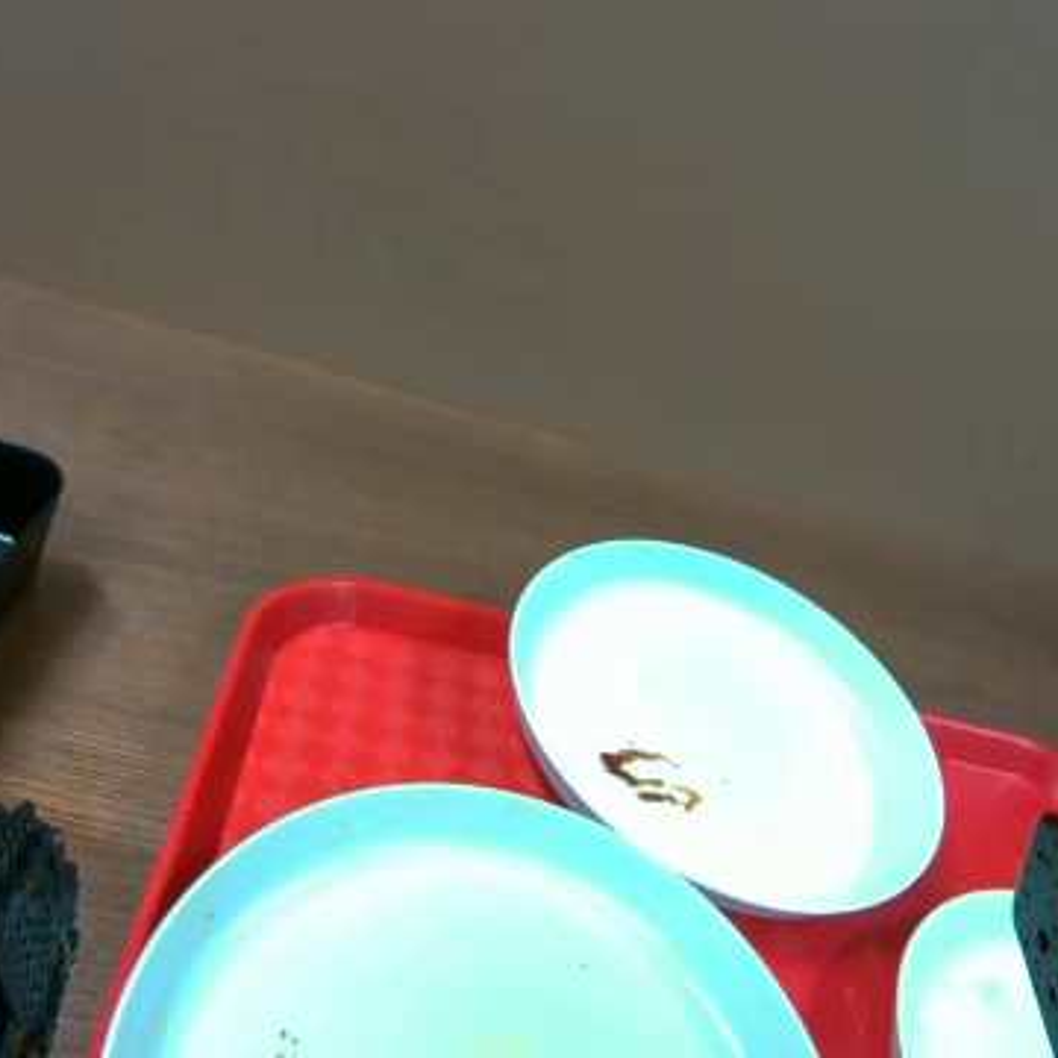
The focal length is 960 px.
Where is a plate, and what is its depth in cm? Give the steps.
Pixel: (436, 924)
Edge pixels: (166, 921), (727, 921)
Span in the image = 727 - 166 = 561 px
Physical span ~ 16.3 cm
Depth = focal length * physical span / span in the image = 960 * 16.3 / 561 = 27.9 cm
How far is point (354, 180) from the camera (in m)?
0.556
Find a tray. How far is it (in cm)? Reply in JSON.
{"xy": [362, 695], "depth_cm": 35.7}
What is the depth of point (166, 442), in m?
0.475
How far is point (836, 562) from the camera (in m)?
0.605
